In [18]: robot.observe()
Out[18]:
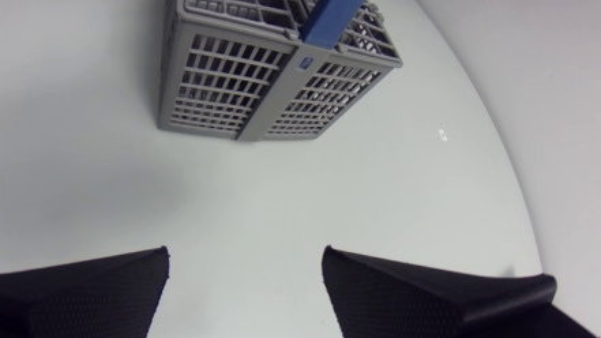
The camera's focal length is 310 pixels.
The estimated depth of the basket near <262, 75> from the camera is 18.1 centimeters.
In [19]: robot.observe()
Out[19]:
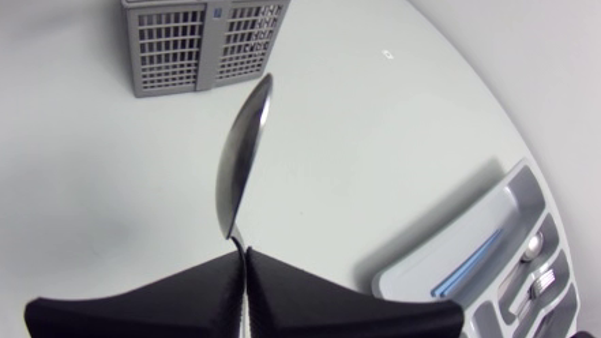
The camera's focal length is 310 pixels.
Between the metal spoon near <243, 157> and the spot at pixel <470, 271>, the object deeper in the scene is the spot at pixel <470, 271>.
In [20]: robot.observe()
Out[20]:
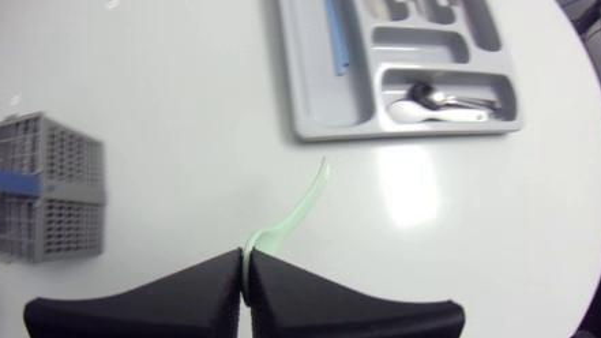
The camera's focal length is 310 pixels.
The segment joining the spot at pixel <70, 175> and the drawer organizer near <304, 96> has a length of 25.8 centimeters.
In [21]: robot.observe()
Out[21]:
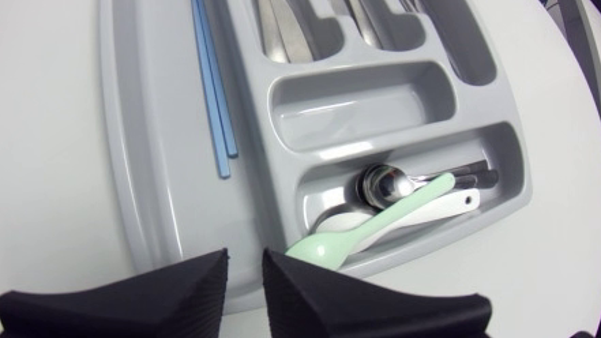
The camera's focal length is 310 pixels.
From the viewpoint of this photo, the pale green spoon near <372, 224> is 18.2 centimeters away.
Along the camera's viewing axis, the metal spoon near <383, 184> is 19.2 centimeters out.
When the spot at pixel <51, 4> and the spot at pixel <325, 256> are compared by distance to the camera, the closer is the spot at pixel <325, 256>.
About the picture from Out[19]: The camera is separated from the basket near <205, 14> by 21.6 centimeters.
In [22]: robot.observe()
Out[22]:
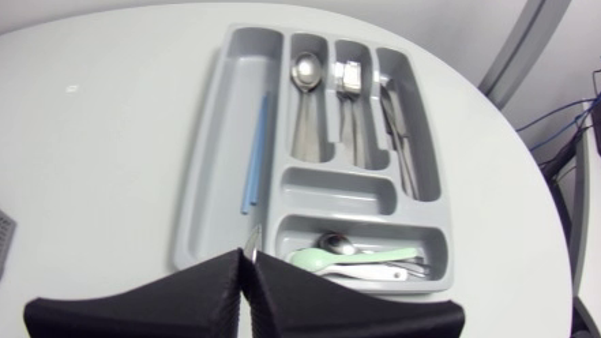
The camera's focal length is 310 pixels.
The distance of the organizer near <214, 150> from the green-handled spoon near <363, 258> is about 20.6 centimeters.
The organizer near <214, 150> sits 35.2 centimeters from the camera.
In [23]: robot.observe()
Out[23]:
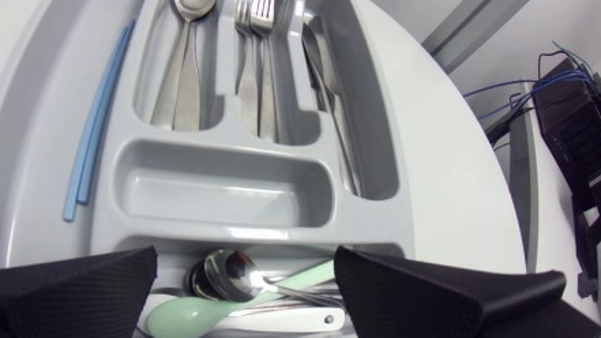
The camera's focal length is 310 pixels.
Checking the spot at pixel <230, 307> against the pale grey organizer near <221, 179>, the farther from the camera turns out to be the pale grey organizer near <221, 179>.
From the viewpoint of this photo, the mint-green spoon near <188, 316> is 13.9 centimeters away.
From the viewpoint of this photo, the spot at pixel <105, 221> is 12.5 centimeters away.
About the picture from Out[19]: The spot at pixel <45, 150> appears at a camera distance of 21.6 centimeters.
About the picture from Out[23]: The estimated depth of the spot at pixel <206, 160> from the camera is 17.3 centimeters.
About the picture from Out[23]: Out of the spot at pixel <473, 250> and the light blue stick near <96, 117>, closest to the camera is the light blue stick near <96, 117>.
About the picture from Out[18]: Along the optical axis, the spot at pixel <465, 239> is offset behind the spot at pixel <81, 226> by 19.2 centimeters.
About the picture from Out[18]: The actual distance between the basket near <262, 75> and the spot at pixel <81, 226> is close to 15.4 centimeters.
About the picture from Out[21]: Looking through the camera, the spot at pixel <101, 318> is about 3.2 centimeters away.
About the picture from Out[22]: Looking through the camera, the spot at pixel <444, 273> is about 29.3 centimeters away.
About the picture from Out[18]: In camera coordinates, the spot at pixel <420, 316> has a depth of 5.7 centimeters.
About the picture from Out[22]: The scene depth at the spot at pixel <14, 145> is 31.5 centimeters.
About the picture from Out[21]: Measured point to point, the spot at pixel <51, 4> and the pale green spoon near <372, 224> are 34.5 centimeters apart.
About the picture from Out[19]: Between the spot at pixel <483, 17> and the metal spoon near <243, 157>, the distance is 68.0 centimeters.
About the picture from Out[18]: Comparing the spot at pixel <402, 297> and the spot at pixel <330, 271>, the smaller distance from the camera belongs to the spot at pixel <402, 297>.
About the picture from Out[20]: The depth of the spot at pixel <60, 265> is 30.4 centimeters.
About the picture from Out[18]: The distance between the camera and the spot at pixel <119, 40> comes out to 23.3 centimeters.
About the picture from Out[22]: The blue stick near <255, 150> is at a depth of 36.6 centimeters.
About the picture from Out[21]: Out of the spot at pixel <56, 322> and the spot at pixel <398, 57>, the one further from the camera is the spot at pixel <398, 57>.
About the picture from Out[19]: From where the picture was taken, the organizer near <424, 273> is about 29.8 centimeters away.
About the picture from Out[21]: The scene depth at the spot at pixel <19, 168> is 16.8 centimeters.
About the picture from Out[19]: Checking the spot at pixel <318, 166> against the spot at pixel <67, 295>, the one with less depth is the spot at pixel <67, 295>.
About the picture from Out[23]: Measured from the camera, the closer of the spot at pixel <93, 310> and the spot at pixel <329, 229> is the spot at pixel <93, 310>.
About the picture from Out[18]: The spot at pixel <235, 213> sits 22.4 centimeters from the camera.
